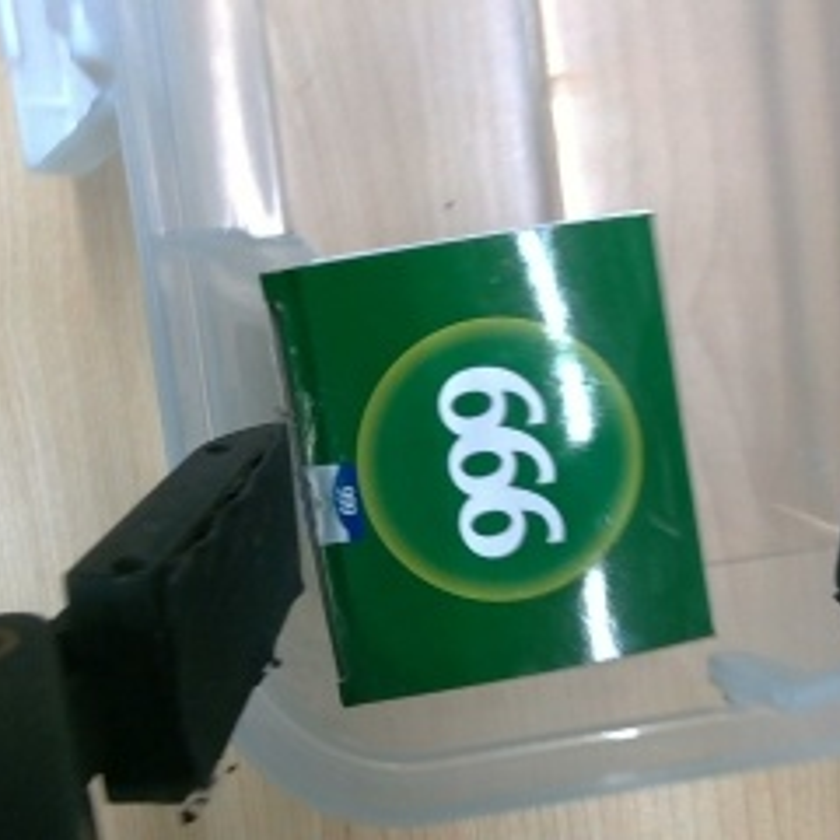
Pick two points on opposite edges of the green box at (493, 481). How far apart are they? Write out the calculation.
Physical size ~ 8.3 cm
Endpoints: (454, 244), (526, 672)
Size in pixels = sqrt((526 - 454)**2 + (672 - 244)**2) = 434 px
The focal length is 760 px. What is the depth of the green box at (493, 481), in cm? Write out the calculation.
Depth = focal length * physical size / size in pixels = 760 * 8.3 / 434 = 14.5 cm
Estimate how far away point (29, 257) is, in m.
0.21
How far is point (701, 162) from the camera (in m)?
0.22
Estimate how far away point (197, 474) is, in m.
0.08
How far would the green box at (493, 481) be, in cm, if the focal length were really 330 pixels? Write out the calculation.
Depth = focal length * physical size / size in pixels = 330 * 8.3 / 434 = 6.3 cm
